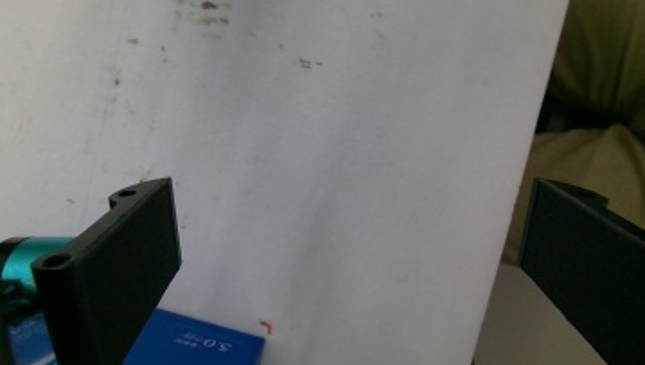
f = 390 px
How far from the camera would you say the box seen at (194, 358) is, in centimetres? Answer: It's roughly 23.7 centimetres from the lens.
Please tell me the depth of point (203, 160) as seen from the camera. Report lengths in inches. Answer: Around 10.8 inches.
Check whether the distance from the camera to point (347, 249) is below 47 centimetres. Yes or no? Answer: yes
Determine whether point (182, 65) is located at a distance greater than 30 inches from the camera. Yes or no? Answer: no
